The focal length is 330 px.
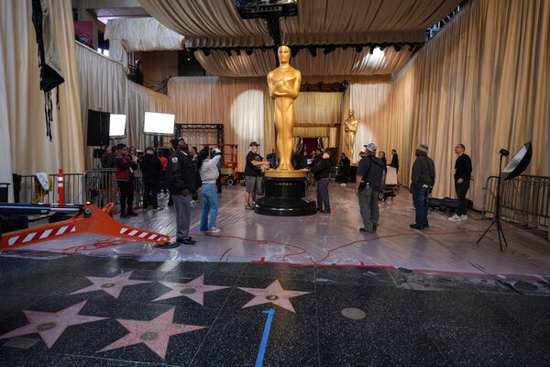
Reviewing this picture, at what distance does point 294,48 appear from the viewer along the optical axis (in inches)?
519

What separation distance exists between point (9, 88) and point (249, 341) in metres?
7.01

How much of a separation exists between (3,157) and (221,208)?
14.6ft

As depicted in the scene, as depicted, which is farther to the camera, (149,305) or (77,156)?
(77,156)

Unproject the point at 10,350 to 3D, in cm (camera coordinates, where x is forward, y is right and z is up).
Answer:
(229, -183, -115)

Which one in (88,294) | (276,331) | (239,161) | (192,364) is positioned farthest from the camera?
(239,161)

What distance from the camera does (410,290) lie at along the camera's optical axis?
339 cm

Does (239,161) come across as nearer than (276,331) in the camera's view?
No

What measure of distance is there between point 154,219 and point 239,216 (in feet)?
5.95

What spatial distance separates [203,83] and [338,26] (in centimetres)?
934

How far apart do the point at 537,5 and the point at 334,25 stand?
621cm

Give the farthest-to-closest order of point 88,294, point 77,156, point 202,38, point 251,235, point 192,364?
point 202,38 > point 77,156 > point 251,235 > point 88,294 > point 192,364

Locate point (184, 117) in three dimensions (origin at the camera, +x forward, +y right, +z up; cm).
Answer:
(1866, -508, 369)

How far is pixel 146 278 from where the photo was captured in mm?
3645

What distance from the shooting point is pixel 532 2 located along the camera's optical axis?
6.53 m

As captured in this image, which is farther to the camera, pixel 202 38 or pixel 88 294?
pixel 202 38

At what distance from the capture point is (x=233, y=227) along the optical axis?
20.6ft

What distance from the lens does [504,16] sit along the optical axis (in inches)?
292

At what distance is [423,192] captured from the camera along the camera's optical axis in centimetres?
634

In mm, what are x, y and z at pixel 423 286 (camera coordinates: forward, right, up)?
(3502, 1574, -1090)

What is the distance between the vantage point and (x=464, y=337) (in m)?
2.52

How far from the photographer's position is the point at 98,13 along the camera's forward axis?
15.9 meters

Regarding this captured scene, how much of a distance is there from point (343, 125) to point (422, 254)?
50.1 feet
